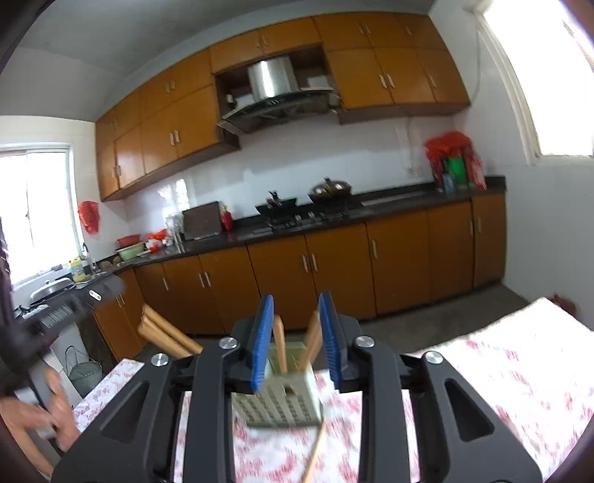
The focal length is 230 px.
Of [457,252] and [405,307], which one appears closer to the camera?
[457,252]

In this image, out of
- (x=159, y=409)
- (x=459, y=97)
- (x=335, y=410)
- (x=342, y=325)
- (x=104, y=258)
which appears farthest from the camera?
(x=104, y=258)

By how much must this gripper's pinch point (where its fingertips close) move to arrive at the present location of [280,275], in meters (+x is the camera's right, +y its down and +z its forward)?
(-0.102, 0.185, 1.334)

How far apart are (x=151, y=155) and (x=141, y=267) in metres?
0.967

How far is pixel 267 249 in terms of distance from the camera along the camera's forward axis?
1432mm

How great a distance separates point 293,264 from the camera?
1436mm

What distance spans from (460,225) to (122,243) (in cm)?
298.8

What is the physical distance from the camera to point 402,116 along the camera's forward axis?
1607 millimetres

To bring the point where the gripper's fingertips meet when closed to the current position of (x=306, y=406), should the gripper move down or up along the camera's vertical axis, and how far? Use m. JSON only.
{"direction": "down", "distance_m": 0.198}

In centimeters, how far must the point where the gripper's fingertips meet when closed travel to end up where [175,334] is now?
18.1

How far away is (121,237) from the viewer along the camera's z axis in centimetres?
205.6

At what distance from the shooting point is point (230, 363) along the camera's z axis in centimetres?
7.2

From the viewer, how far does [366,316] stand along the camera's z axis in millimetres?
1474

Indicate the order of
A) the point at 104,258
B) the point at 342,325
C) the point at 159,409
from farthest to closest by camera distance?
the point at 104,258 → the point at 342,325 → the point at 159,409

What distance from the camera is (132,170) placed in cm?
164.9

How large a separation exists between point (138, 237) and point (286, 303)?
1.769m

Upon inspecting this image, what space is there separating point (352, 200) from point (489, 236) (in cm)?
115.3

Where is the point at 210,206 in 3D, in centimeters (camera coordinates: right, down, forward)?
(-77.7, -31.2, 196.1)

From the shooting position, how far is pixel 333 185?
4.912ft

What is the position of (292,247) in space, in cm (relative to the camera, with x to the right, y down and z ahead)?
(-2.6, 3.9, 141.2)

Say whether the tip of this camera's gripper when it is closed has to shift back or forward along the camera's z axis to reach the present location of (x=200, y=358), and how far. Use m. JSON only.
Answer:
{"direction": "back", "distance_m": 0.061}

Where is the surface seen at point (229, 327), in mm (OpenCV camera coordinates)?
(-507, 660, 1612)

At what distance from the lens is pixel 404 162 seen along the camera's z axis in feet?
5.654

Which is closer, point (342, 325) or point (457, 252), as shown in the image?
point (342, 325)

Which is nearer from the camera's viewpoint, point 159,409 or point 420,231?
point 159,409

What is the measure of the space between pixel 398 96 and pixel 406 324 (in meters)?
1.593

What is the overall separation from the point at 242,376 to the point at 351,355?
3.9 cm
